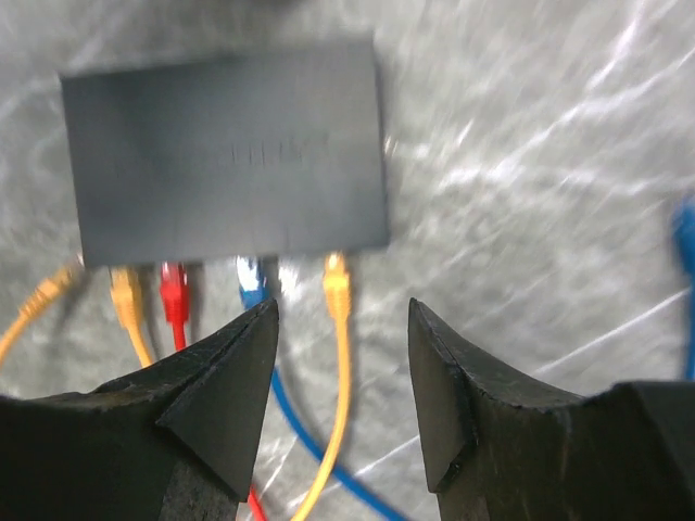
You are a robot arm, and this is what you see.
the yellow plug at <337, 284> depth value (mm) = 220
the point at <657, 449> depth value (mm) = 31
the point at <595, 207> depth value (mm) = 214
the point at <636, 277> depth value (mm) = 215
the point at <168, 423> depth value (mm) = 64
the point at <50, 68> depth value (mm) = 239
